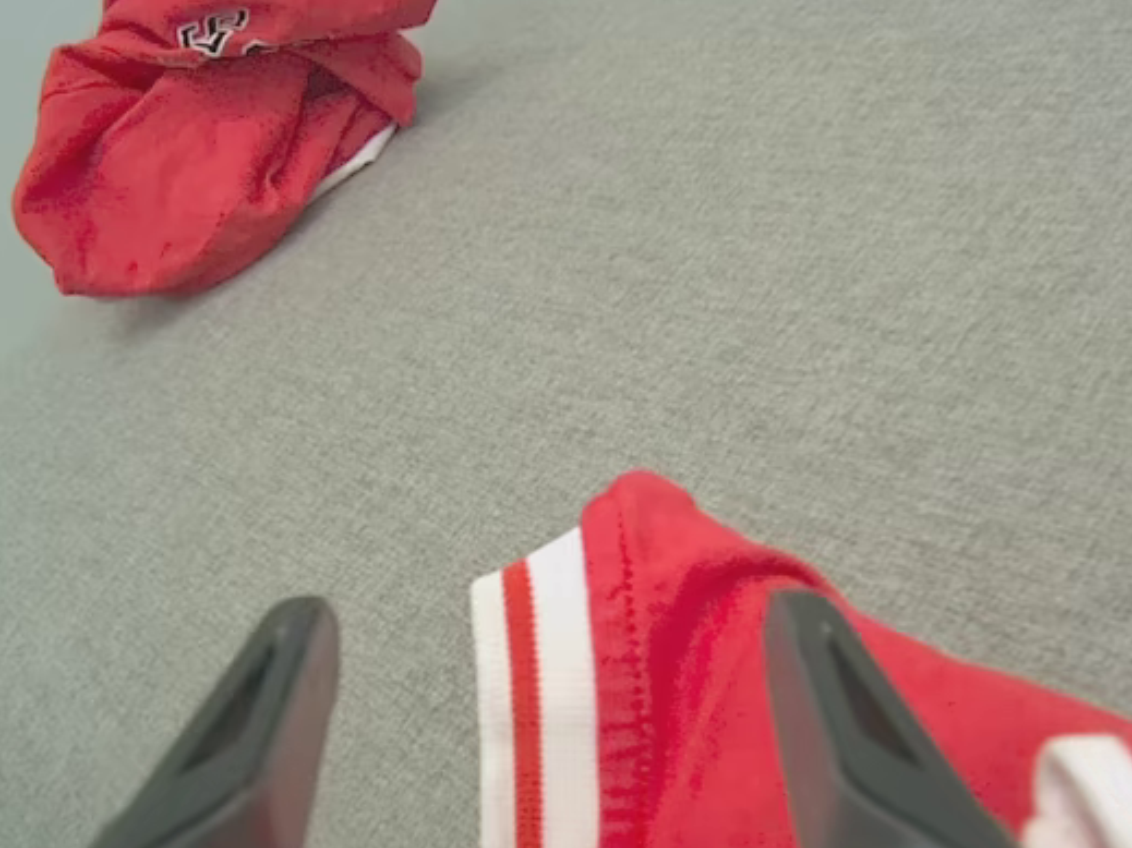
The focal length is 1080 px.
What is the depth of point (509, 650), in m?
0.14
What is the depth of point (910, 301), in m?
0.21
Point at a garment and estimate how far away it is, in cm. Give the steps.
Location: (225, 101)
Edges: (38, 116), (417, 56)
Apparent size = √((417 - 38)² + (116 - 56)²) = 384 px
Actual size ≈ 13.1 cm
Distance from the camera = focal length × actual size / apparent size = 1080 × 13.1 / 384 = 36.8 cm
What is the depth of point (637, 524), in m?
0.14
